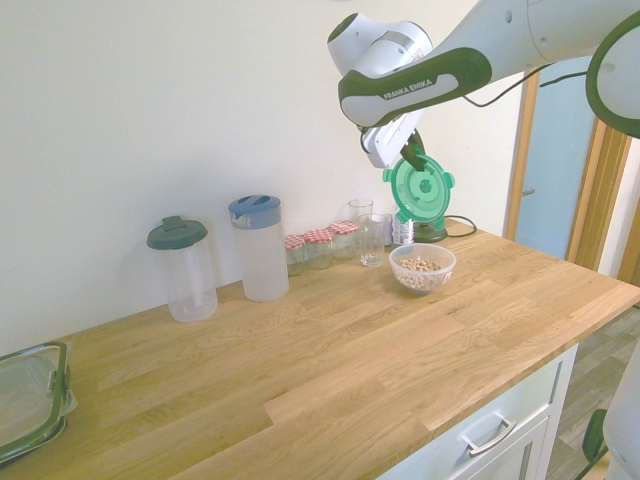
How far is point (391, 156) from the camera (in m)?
0.782
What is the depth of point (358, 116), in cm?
61.7
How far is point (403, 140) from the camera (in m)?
0.795
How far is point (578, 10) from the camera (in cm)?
37.0
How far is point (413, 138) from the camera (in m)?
0.823
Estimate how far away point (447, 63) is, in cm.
46.8
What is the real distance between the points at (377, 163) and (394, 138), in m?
0.060
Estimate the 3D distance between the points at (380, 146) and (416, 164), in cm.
14.1
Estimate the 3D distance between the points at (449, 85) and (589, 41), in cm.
14.6
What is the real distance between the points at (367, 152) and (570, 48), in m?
0.396
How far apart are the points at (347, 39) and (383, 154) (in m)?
0.216
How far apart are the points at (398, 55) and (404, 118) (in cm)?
19.9
